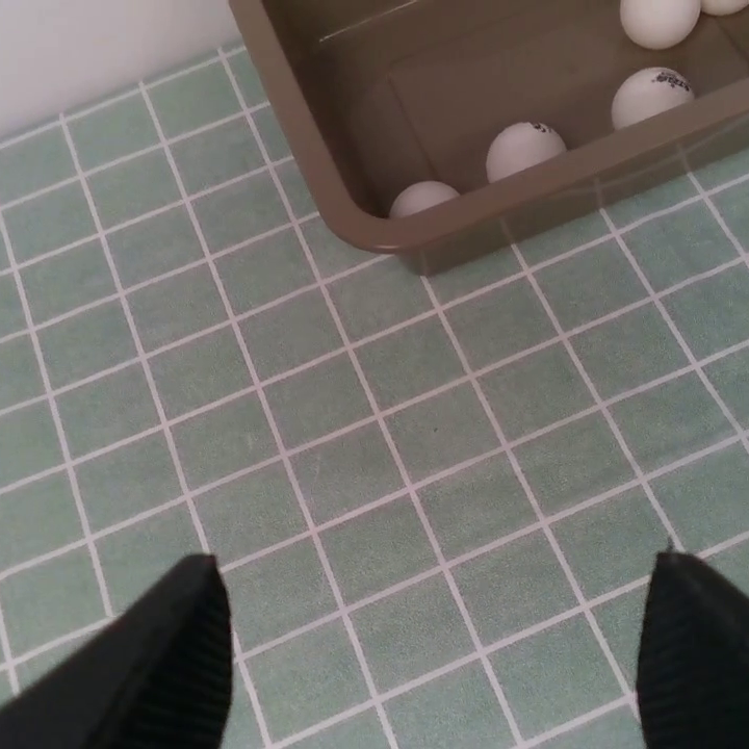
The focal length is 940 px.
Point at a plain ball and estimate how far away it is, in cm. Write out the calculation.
Position in the image: (526, 144)
Edges: (486, 160), (556, 132)
Apparent span = √((556 - 486)² + (160 - 132)²) = 75 px
Real span ≈ 3.6 cm
Distance from the camera = focal length × real span / apparent span = 940 × 3.6 / 75 = 45.1 cm
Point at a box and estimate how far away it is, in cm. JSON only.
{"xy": [402, 79], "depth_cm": 51.0}
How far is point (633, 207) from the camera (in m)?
0.47
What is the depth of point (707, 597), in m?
0.10
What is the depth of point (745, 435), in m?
0.42
